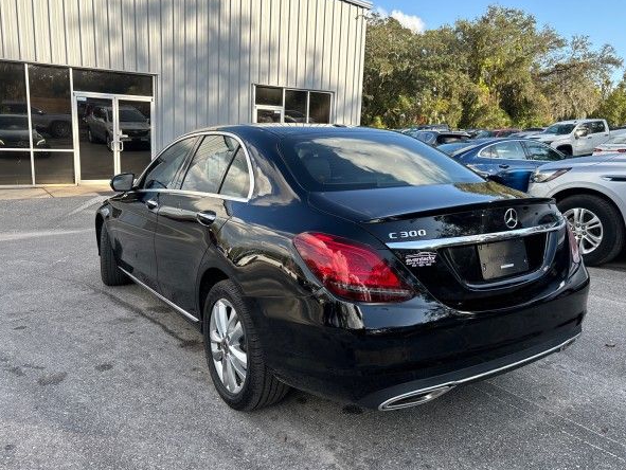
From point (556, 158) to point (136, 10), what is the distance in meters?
10.3

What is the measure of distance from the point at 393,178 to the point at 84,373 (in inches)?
89.4

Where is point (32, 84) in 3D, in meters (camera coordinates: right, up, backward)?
(-6.34, 3.41, -12.45)

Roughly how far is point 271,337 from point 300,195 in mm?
716

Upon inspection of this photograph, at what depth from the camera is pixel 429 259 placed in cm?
240

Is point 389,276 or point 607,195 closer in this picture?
point 389,276

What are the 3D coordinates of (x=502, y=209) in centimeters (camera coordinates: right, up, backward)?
(94, 13, -270)

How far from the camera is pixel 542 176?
665 centimetres

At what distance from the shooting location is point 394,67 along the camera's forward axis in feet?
106

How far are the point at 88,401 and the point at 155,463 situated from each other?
0.78 metres

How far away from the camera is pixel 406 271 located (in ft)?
7.76

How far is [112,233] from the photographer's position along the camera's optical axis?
16.1 feet

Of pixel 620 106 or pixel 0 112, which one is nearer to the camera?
pixel 0 112

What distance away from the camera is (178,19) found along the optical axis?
46.0 ft

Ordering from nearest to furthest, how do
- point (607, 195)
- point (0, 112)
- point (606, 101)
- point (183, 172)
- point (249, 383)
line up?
point (249, 383) < point (183, 172) < point (607, 195) < point (0, 112) < point (606, 101)

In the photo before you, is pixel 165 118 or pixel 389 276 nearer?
pixel 389 276

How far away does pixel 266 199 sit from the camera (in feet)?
9.52

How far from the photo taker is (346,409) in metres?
3.07

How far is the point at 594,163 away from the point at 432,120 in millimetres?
29684

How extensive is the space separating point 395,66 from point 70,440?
32.2 m

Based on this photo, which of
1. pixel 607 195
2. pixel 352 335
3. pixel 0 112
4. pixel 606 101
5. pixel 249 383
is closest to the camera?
pixel 352 335

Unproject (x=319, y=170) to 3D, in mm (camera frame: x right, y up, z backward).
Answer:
(35, 354, -3032)

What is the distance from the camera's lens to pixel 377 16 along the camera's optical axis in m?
37.8
